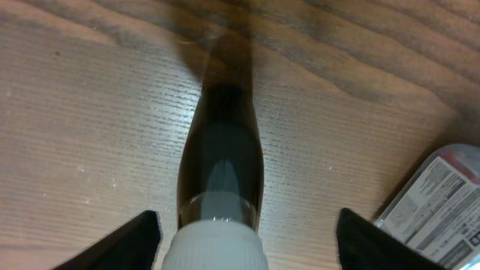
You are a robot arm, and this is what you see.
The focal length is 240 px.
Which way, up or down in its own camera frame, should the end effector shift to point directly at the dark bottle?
To aim directly at the dark bottle, the end effector must shift, in its own camera frame, up.

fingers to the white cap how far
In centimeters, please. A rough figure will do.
The white cap is located 4 cm from the end effector's fingertips.

